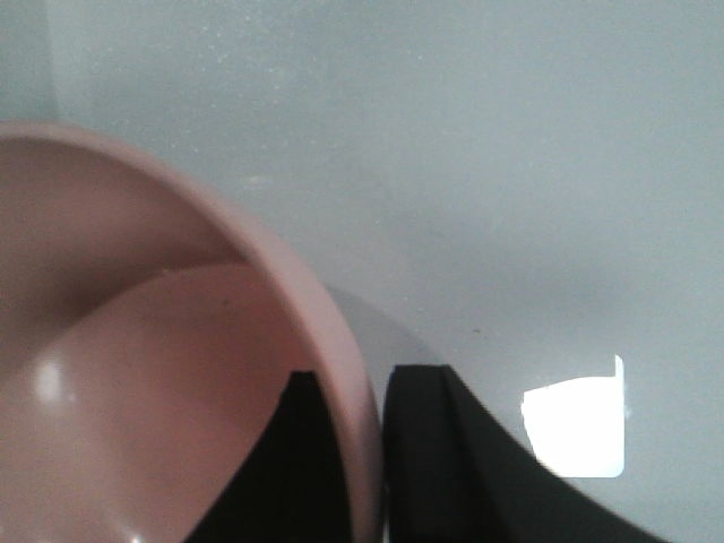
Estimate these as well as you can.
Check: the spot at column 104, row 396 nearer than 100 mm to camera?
No.
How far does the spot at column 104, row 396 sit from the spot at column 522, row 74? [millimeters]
147 mm.
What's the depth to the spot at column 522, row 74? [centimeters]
15.8 cm.
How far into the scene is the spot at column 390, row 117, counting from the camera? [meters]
0.162 m.
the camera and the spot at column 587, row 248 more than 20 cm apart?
No.
